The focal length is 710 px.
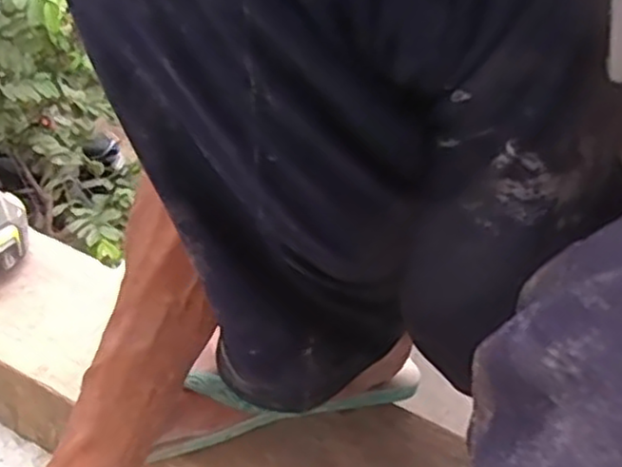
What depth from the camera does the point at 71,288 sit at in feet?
1.884

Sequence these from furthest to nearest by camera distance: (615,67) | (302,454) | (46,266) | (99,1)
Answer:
1. (46,266)
2. (302,454)
3. (615,67)
4. (99,1)

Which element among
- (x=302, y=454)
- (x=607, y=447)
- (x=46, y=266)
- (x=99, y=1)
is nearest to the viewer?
(x=607, y=447)

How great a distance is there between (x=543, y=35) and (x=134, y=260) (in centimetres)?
26.0

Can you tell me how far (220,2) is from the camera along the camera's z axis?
17.2 cm

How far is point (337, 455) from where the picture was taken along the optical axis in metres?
0.500

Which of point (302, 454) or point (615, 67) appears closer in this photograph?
point (615, 67)

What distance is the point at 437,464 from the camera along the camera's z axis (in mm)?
513

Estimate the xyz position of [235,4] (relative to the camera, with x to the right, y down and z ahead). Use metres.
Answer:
(-0.018, -0.053, 0.171)

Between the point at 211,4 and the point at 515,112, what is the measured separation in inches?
4.00

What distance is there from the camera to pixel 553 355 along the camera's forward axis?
8.5 cm

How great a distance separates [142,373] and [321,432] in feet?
0.559

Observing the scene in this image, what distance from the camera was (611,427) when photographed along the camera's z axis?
0.072 metres

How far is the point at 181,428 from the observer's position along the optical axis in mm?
455

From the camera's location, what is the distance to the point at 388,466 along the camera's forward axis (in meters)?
0.501

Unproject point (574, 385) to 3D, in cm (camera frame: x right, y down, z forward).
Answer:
(2.7, 1.6, 8.0)

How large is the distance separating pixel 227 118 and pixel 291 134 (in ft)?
0.067

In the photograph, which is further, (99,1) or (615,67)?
(615,67)

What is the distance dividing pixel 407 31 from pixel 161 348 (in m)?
0.262

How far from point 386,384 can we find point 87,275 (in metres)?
0.264

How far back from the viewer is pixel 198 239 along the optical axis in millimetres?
304

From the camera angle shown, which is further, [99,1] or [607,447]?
[99,1]

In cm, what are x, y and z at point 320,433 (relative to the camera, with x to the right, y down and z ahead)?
(0.6, 14.5, 51.2)
